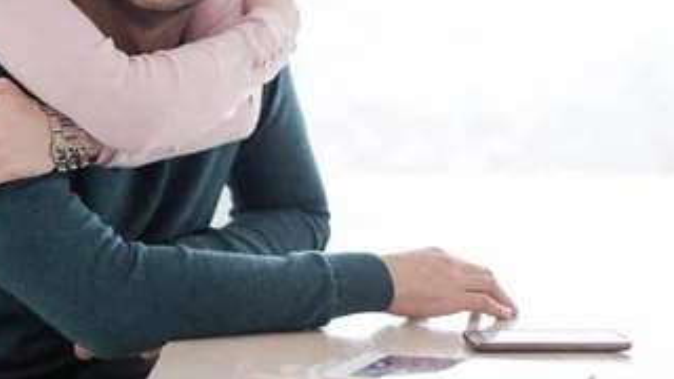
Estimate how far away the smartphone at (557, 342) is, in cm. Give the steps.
Edges: (464, 340), (631, 341)
Real span across the line of sight ≈ 15.8 cm
Span in the image = √((631 − 464)² + (341 − 340)²) = 167 px
Focal length ≈ 1510 px
Distance from the camera = focal length × real span ÷ span in the image = 1510 × 15.8 ÷ 167 = 142.9 cm
